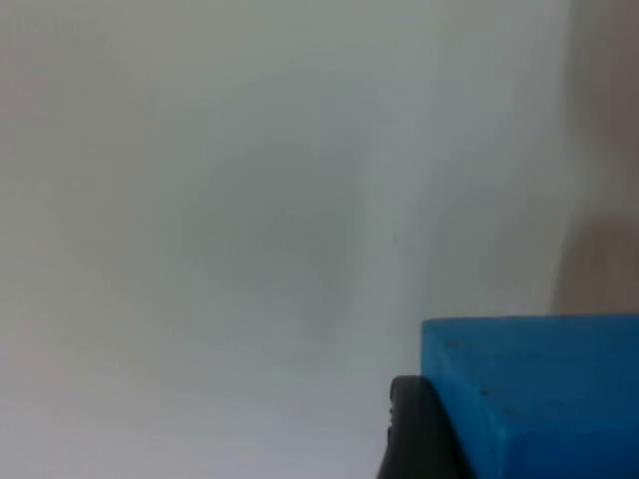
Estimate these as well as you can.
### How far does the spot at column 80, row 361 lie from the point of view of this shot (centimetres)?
Along the camera's viewing axis, the spot at column 80, row 361 is 20.6 centimetres out.

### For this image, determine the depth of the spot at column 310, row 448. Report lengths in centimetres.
The spot at column 310, row 448 appears at a camera distance of 22.7 centimetres.

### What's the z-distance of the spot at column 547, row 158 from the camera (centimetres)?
In this image, the depth of the spot at column 547, row 158 is roughly 27.1 centimetres.

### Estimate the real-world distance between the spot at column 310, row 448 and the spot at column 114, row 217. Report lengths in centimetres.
The 3D distance between the spot at column 310, row 448 and the spot at column 114, row 217 comes to 10.9 centimetres.

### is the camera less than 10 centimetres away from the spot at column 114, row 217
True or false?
False.

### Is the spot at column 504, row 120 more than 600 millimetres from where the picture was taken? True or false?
False.

